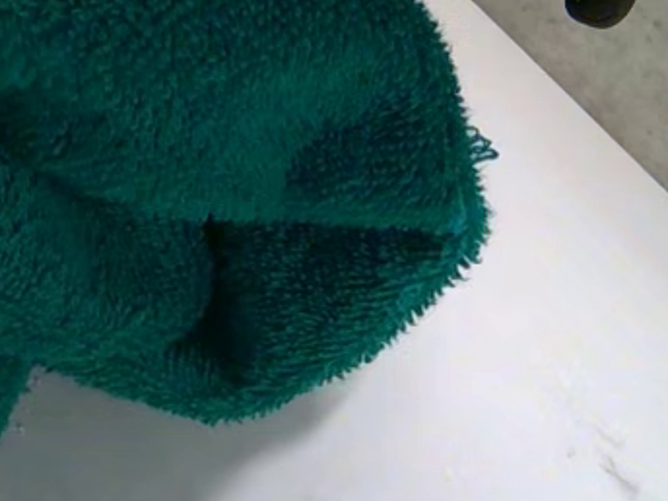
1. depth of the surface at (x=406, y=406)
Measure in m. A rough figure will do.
0.26 m
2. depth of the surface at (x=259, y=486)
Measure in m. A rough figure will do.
0.20 m
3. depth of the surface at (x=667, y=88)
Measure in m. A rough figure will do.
0.61 m
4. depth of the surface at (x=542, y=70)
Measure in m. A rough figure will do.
0.64 m
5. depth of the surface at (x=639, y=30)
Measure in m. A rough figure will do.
0.61 m
